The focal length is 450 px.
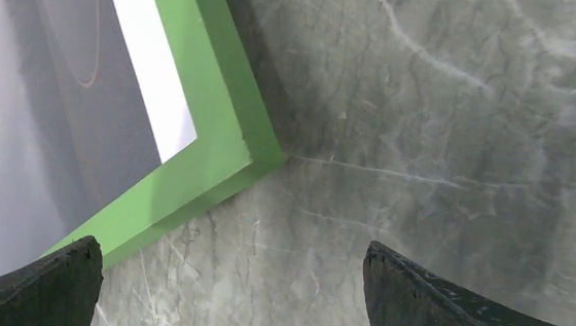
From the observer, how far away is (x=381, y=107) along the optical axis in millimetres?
181

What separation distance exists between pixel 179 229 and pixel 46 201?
0.370ft

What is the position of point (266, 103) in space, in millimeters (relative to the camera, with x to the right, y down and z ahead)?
(-10, -27, 208)

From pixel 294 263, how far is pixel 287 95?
75 mm

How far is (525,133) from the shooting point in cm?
15.5

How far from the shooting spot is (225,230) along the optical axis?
216 millimetres

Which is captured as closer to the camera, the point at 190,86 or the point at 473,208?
the point at 473,208

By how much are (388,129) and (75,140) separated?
0.619 ft

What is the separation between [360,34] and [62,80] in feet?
0.64

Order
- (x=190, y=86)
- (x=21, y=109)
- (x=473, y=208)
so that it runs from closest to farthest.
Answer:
(x=473, y=208)
(x=190, y=86)
(x=21, y=109)

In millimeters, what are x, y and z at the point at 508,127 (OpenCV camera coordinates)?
(74, -12, 157)

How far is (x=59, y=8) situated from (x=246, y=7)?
0.473 ft

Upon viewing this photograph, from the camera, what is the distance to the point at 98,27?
0.26m

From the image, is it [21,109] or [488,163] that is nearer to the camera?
[488,163]

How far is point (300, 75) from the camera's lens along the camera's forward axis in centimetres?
20.0

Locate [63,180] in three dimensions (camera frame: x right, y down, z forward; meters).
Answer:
(-0.142, 0.011, 0.269)

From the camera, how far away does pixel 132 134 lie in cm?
23.1

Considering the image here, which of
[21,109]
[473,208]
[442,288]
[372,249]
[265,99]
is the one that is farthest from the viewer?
[21,109]

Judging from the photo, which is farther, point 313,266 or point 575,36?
point 313,266

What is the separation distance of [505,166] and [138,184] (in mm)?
158

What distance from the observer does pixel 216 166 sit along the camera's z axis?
0.17 m

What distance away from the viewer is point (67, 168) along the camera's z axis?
0.873 feet

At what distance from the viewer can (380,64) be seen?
0.18 m
